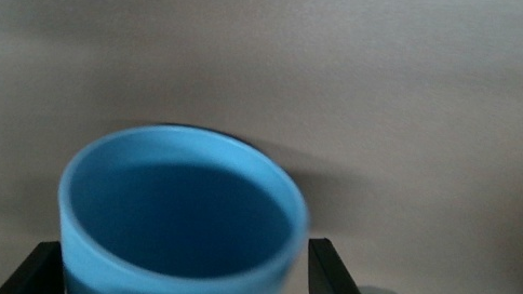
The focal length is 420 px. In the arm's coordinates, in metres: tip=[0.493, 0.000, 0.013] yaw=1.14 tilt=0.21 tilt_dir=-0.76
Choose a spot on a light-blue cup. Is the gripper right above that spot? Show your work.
Light-blue cup: at (184, 243)
Going straight down, the gripper lands at: (190, 230)
Error right in the image: about -0.003 m
Error up in the image: about -0.007 m
Image right, in the arm's axes = (cos(yaw), sin(yaw)) = (cos(1.14), sin(1.14)) = (0.418, 0.909)
Image up, in the arm's axes = (-sin(yaw), cos(yaw)) = (-0.909, 0.418)
Move = error right * image right + error up * image up = -0.003 * (0.418, 0.909) + (-0.007) * (-0.909, 0.418) = (0.005, -0.006) m
Goal = tip + move = (0.493, 0.000) + (0.005, -0.006) = (0.498, -0.006) m
Length of the move = sqrt(0.005^2 + (-0.006)^2) = 0.008 m
Lined up (within 0.02 m)? 0.008 < 0.02, so yes
